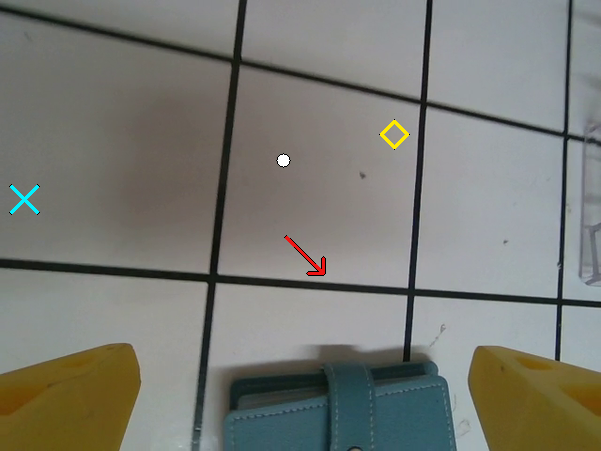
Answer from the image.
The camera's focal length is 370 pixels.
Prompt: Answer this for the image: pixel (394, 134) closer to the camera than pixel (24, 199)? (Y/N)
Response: N.

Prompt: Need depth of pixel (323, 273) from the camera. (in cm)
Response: Approximately 17.8 centimeters.

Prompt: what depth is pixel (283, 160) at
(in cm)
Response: Approximately 17.5 centimeters.

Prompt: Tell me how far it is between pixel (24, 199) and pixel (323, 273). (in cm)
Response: Approximately 12.9 centimeters.

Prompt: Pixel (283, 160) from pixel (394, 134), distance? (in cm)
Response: Approximately 6.2 centimeters.

